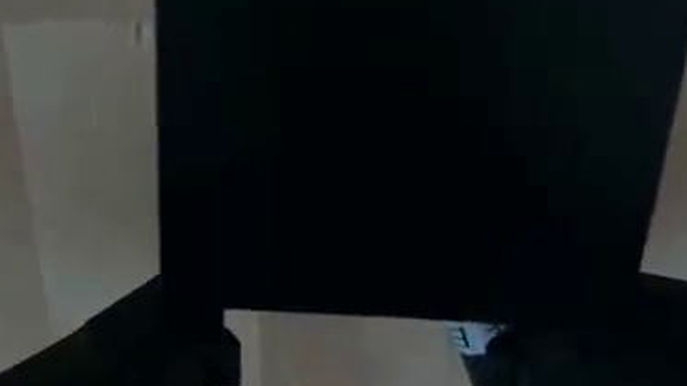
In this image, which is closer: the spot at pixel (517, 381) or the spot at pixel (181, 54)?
spot at pixel (181, 54)

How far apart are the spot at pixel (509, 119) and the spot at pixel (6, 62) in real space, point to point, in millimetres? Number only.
90

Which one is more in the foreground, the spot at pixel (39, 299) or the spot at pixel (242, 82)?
spot at pixel (242, 82)

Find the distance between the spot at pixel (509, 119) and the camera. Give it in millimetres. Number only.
72

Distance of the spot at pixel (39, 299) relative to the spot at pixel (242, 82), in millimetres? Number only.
80

